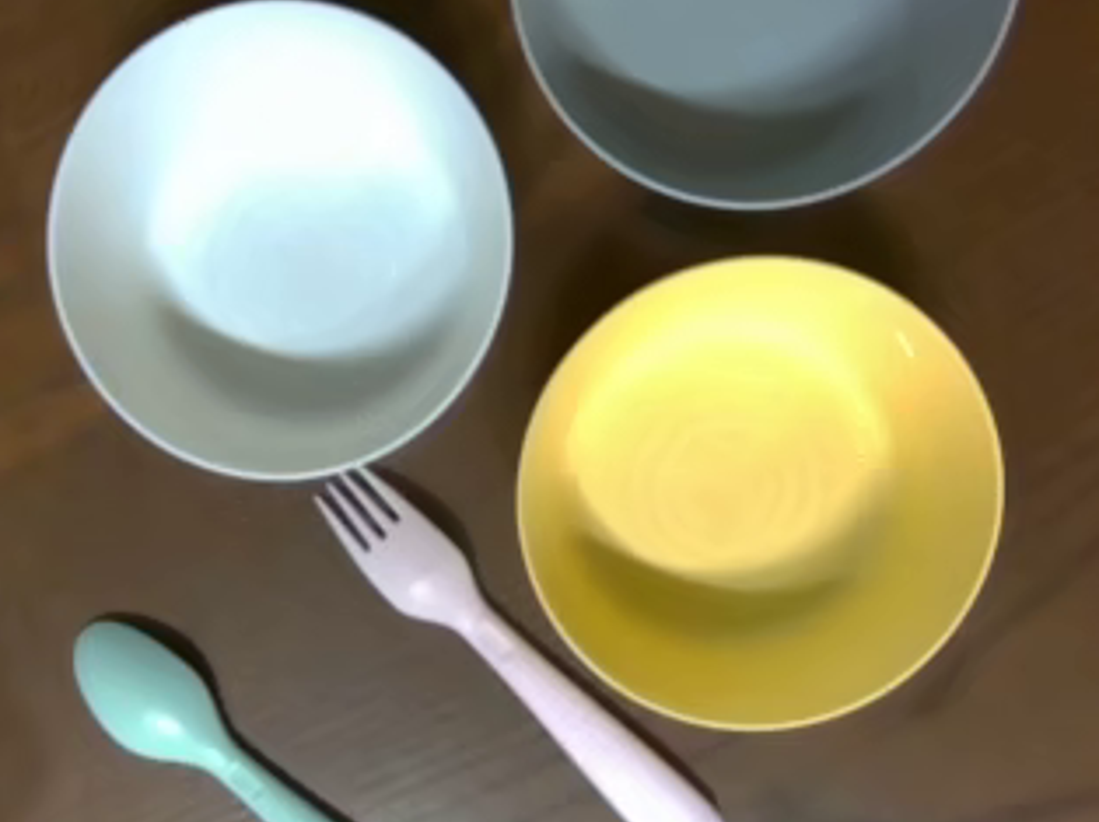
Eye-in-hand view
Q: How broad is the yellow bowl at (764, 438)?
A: Roughly 11.9 cm.
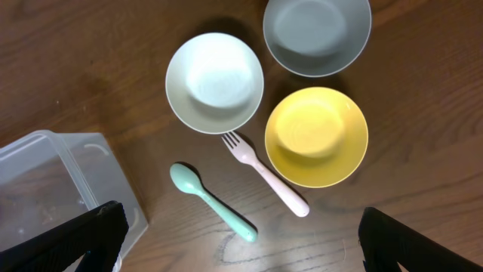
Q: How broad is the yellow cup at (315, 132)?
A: Roughly 12.0 cm.
